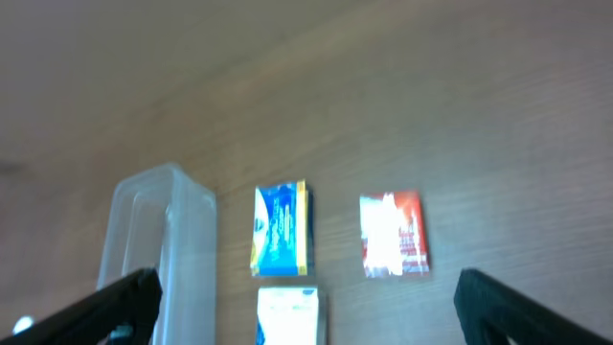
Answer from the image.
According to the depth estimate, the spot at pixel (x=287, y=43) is 61.3 cm from the camera.
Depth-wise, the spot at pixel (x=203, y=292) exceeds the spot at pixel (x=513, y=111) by 6.3 cm.
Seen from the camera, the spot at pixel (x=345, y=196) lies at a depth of 43.4 cm.
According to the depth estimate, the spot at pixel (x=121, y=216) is 48.3 cm from the camera.
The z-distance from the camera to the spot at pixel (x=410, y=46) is 49.3 cm.
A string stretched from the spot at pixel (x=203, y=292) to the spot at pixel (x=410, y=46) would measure 49.1 cm.
